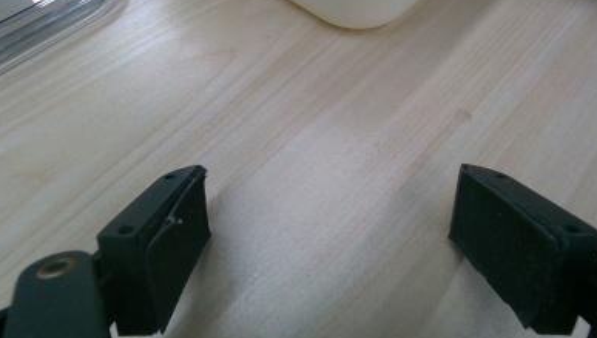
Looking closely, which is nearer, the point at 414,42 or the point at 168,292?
the point at 168,292

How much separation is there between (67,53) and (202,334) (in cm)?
12.4

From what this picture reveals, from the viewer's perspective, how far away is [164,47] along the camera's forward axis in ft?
0.448

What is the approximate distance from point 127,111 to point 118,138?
1.1cm

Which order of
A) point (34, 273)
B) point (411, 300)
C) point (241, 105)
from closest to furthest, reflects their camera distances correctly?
point (34, 273) → point (411, 300) → point (241, 105)

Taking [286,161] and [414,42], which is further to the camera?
[414,42]

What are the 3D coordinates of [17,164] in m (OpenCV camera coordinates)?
(-0.095, -0.002, 0.111)

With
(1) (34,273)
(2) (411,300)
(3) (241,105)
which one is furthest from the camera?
(3) (241,105)

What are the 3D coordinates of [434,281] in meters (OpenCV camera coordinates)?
(0.039, 0.032, 0.097)

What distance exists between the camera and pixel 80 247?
99 mm

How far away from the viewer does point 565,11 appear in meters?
0.152

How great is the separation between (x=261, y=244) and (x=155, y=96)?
0.232 ft

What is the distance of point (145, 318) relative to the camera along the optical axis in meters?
0.065

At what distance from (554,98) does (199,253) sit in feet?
0.464

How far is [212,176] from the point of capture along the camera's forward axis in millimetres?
111

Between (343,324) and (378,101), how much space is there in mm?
79

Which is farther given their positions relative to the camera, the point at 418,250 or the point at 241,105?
the point at 241,105

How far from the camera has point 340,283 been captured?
0.316 ft

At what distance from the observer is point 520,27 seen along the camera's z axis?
14.6cm

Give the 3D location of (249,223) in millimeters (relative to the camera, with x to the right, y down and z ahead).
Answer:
(-15, 17, 104)

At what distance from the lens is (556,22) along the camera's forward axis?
0.487 ft

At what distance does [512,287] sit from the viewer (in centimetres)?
6.8

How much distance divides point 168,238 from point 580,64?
16.9cm
